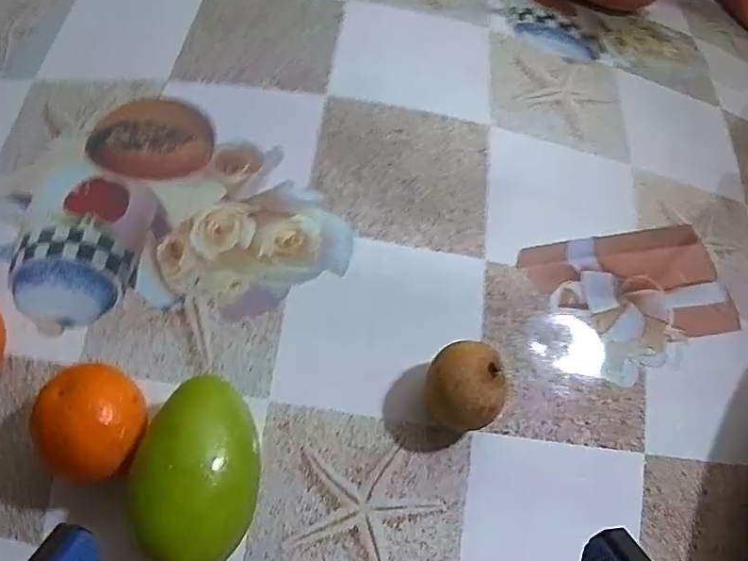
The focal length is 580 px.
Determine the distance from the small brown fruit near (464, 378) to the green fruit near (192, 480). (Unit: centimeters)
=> Around 8.0 centimeters.
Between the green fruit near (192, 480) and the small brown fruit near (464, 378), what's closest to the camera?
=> That would be the green fruit.
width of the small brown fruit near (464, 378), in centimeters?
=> I'd put it at 2.4 centimeters.
